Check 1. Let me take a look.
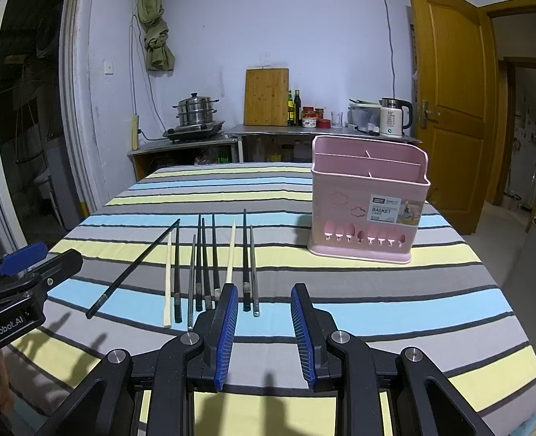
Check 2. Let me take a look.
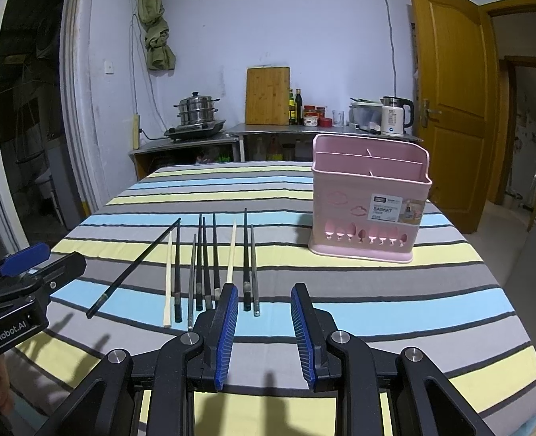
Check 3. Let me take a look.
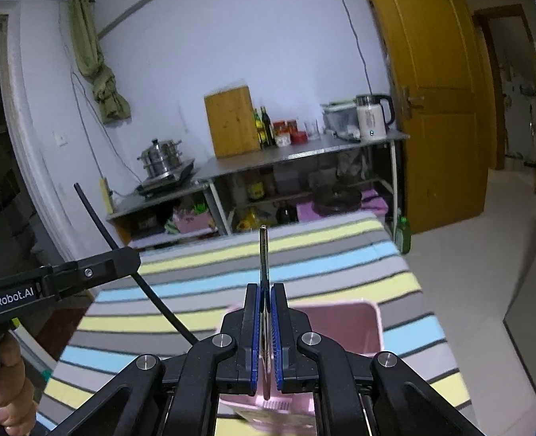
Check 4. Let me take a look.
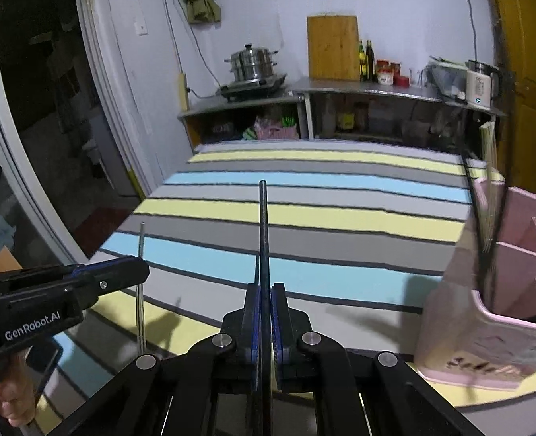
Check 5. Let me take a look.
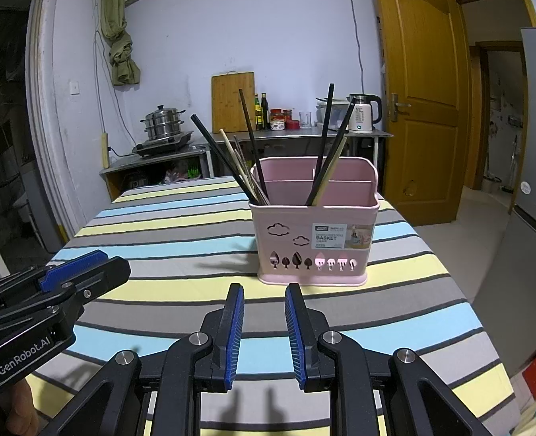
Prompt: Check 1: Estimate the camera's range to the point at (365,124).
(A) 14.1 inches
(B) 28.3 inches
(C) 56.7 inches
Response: C

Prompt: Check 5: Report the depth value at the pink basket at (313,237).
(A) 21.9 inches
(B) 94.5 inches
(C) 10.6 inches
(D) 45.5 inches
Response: C

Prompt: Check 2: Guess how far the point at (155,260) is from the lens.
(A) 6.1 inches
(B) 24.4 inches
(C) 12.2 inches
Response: C

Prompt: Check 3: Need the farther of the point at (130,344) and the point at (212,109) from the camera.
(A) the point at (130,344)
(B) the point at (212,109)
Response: B

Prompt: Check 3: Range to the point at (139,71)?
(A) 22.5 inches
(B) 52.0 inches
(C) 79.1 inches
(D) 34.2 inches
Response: B

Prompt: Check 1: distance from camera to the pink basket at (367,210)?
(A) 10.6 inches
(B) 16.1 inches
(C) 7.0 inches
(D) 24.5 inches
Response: A

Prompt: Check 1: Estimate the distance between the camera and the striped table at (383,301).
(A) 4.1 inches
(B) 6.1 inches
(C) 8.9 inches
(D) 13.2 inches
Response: C

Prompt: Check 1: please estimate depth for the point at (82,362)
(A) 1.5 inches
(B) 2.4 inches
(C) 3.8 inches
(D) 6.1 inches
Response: D

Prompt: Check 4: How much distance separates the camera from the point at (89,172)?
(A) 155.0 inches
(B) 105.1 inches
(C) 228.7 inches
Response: B

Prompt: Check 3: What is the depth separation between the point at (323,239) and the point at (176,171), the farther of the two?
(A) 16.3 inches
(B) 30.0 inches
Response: B

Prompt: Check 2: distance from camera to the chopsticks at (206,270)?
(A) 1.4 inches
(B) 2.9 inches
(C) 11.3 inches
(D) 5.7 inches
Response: C

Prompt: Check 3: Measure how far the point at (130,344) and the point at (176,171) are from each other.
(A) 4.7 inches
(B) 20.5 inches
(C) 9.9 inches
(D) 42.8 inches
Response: D

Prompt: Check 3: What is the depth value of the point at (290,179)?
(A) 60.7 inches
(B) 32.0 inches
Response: A

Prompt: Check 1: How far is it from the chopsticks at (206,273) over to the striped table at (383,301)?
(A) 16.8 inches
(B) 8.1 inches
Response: B

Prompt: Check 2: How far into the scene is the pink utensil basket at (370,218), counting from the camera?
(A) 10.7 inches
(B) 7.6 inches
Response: A

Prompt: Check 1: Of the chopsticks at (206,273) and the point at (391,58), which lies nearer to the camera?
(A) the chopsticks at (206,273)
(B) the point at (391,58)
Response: A

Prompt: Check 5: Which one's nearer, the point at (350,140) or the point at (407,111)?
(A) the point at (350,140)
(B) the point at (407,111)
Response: B

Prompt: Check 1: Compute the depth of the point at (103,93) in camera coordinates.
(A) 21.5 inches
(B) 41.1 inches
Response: B

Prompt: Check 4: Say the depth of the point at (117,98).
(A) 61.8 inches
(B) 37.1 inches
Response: B

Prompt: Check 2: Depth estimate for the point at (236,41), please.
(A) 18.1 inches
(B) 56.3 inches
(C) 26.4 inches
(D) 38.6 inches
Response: B

